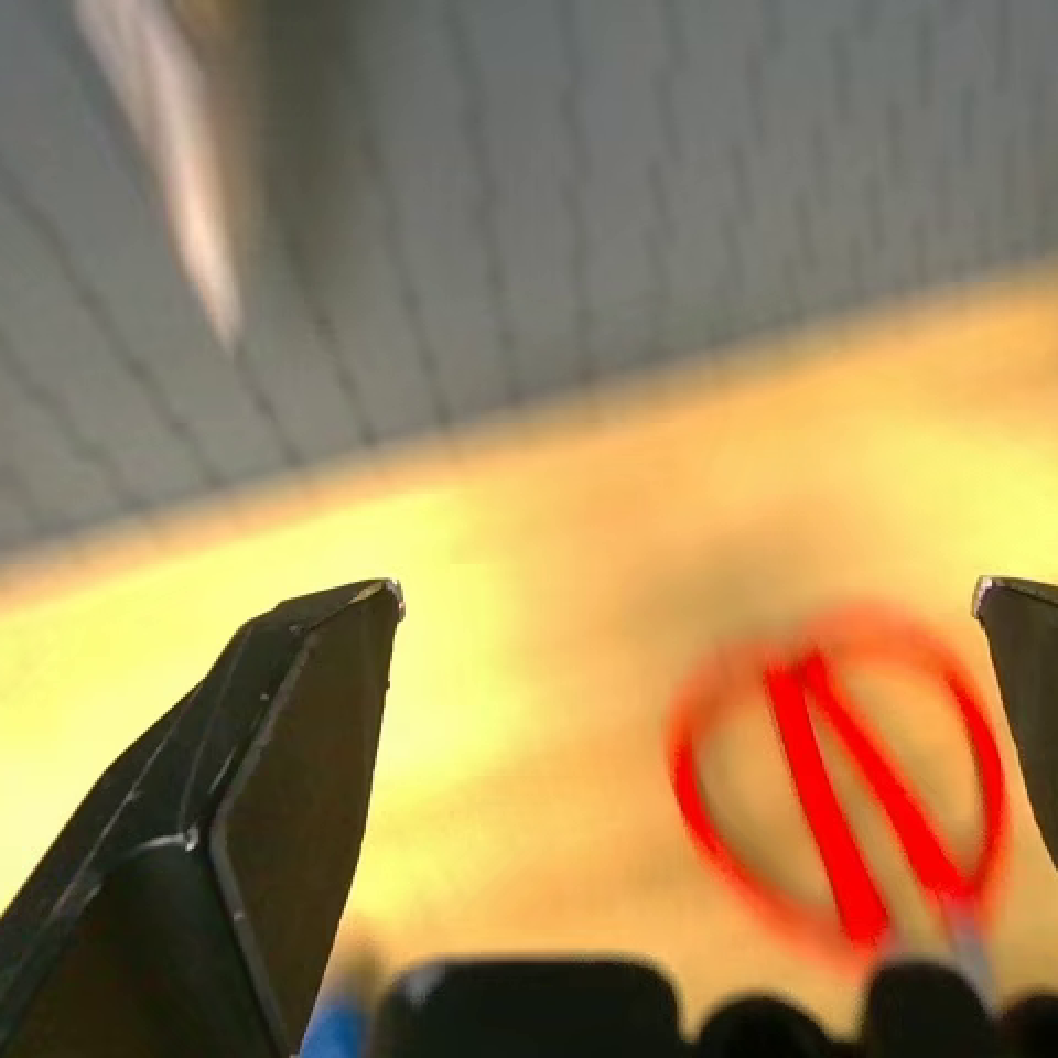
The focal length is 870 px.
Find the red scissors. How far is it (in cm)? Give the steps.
Location: (858, 638)
Endpoints: (702, 854), (998, 750)
Apparent size = sqrt((998 - 702)**2 + (854 - 750)**2) = 314 px
True size ~ 8.9 cm
Depth = focal length * true size / apparent size = 870 * 8.9 / 314 = 24.7 cm
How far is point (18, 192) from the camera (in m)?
0.19
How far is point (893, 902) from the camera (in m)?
0.23
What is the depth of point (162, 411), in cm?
25.9
